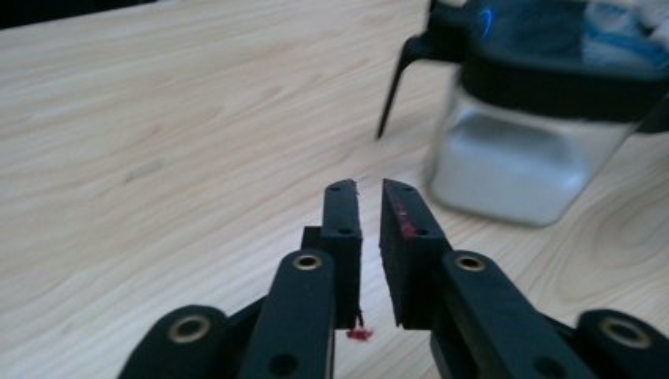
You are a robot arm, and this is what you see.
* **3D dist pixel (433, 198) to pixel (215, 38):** 10.2 inches
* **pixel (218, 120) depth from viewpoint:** 9.4 inches
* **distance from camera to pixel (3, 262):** 6.4 inches
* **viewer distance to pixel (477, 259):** 2.9 inches
